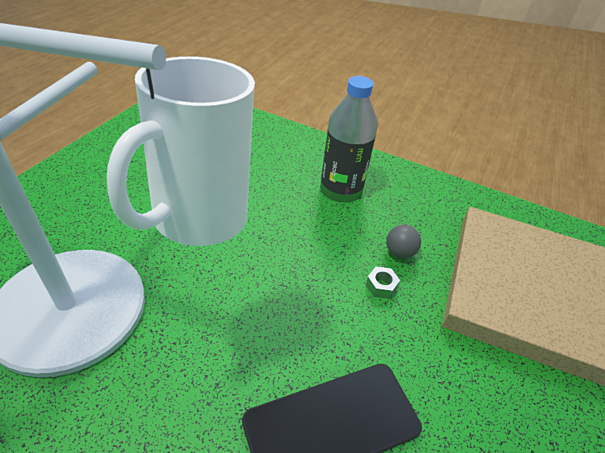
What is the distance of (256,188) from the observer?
2.084ft

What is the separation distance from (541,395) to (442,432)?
11.7cm

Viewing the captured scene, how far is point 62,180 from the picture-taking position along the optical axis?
24.22 inches

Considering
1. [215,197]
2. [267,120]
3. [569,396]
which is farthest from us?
[267,120]

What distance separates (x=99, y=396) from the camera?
1.343 ft

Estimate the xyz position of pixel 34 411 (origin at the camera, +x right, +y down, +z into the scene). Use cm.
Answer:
(-24.0, 16.6, 39.6)

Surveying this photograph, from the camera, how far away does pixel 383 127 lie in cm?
216.4

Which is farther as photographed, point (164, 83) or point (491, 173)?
point (491, 173)

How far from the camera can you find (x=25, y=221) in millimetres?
367

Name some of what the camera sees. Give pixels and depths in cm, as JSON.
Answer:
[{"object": "nut", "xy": [385, 277], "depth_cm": 52.8}, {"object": "phone", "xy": [336, 417], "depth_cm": 40.5}, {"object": "mug", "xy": [190, 151], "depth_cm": 25.3}, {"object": "bottle", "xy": [349, 143], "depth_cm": 55.7}]

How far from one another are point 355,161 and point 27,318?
410 millimetres

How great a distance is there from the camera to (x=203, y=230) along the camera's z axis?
0.965ft

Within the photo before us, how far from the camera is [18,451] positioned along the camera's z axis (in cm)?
37.2

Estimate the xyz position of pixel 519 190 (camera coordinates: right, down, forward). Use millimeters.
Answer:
(929, -154, 1895)

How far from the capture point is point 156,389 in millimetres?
418

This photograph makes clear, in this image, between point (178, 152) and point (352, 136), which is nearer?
point (178, 152)

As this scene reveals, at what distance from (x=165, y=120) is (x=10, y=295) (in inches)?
13.51

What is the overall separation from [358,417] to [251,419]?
9.8 centimetres
